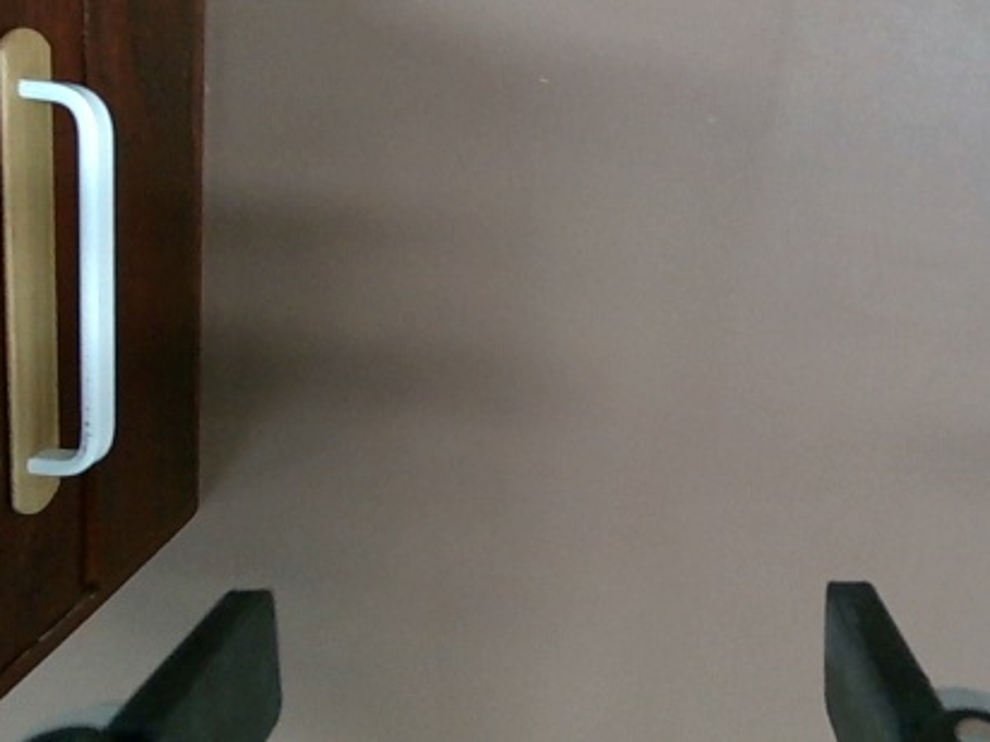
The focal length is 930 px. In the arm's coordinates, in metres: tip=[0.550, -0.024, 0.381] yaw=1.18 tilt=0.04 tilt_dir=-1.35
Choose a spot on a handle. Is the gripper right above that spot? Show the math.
Handle: at (92, 270)
Going straight down, the gripper lands at: (610, 229)
Offset right in the picture ≈ -0.215 m
Offset up in the picture ≈ 0.005 m (as if seen from straight overhead; perspective puts the point's pixel below the landing spot)
Picture right, in the arm's axes = (cos(yaw), sin(yaw)) = (cos(1.18), sin(1.18)) = (0.381, 0.925)
Picture up, in the arm's axes = (-sin(yaw), cos(yaw)) = (-0.925, 0.381)
Move = offset right × picture right + offset up × picture up = -0.215 × (0.381, 0.925) + 0.005 × (-0.925, 0.381) = (-0.087, -0.197) m
Goal = tip + move = (0.550, -0.024) + (-0.087, -0.197) = (0.463, -0.221) m
Length of the move = √((-0.087)² + (-0.197)²) = 0.215 m
Lined up (within 0.02 m)? 0.215 ≥ 0.02, so no
